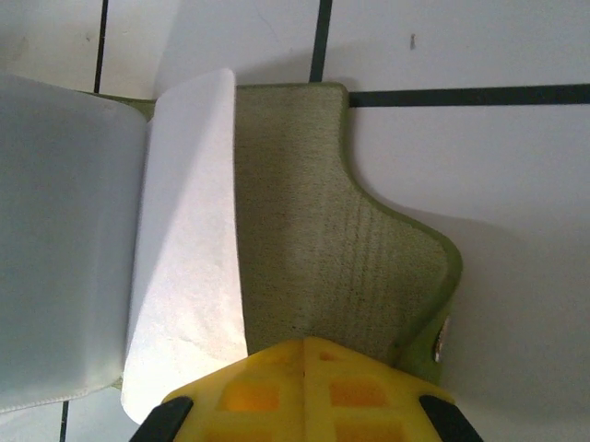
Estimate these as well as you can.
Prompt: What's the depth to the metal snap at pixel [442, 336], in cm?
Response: 7.9

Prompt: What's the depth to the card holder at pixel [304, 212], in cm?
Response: 9.2

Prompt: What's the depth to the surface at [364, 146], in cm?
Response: 9.1

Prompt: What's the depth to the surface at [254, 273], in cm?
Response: 9.7

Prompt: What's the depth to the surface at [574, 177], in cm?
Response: 7.0

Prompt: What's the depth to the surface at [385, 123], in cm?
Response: 8.8

